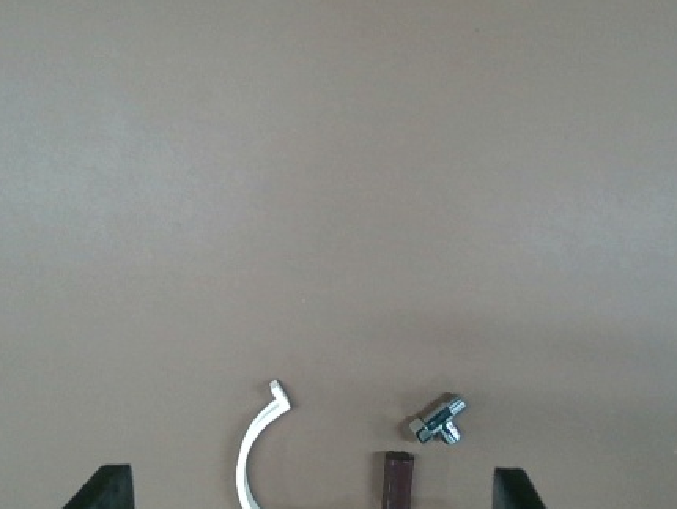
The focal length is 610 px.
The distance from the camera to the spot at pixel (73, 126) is 58 centimetres.
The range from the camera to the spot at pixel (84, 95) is 58 centimetres.
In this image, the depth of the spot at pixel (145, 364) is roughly 59 centimetres.
